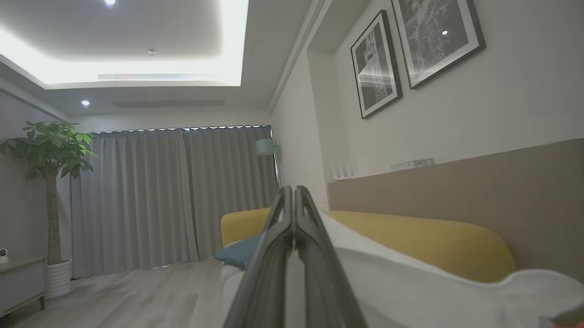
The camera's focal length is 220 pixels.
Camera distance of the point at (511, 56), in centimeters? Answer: Approx. 82.0 cm
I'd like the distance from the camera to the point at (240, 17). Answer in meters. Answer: Approx. 1.961 m
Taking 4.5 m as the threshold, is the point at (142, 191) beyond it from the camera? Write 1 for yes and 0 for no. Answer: 0
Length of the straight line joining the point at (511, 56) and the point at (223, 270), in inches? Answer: Approx. 77.4 in
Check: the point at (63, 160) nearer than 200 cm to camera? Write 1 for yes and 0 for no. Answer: 0
